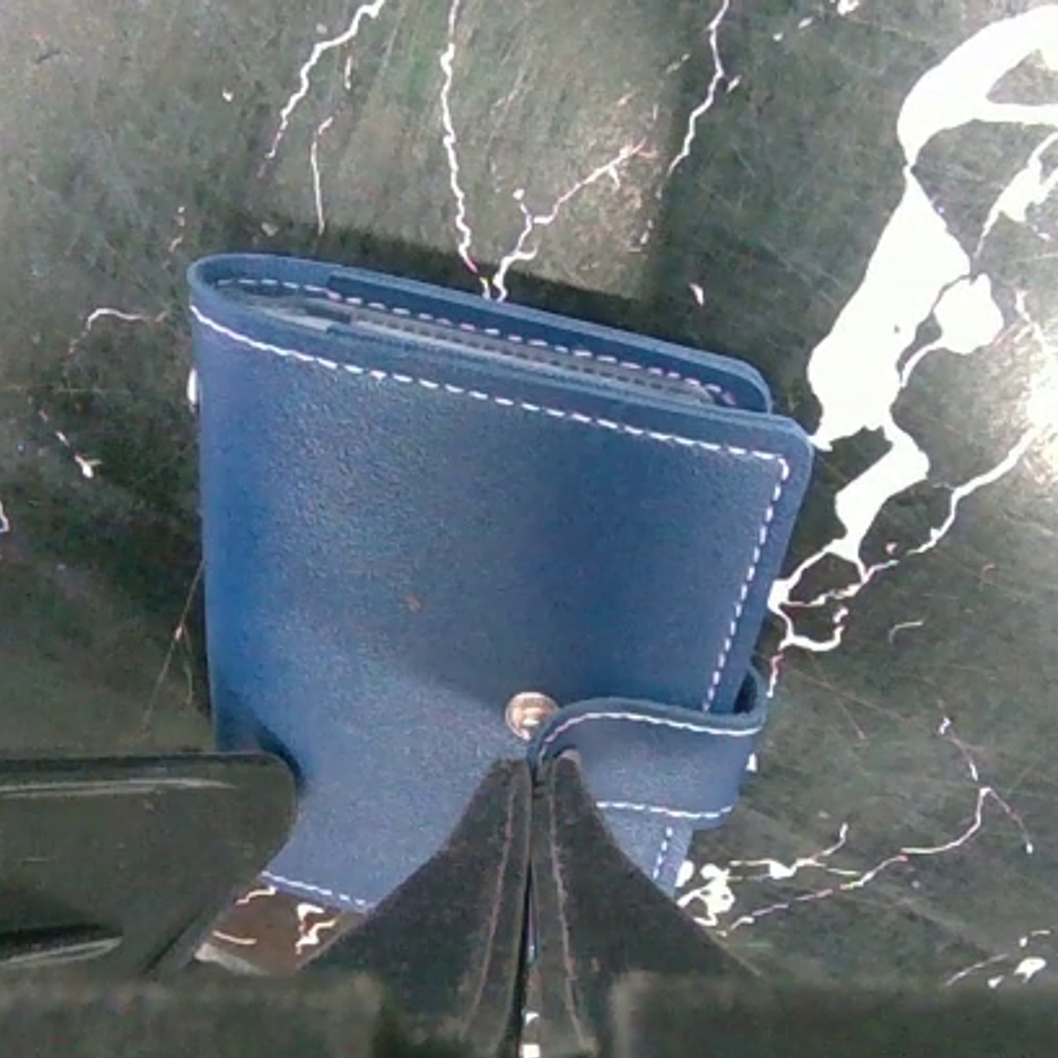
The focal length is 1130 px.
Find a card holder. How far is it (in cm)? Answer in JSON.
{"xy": [501, 478], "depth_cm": 13.5}
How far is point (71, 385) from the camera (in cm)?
16.4
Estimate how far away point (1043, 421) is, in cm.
13.4
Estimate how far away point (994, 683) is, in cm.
15.6
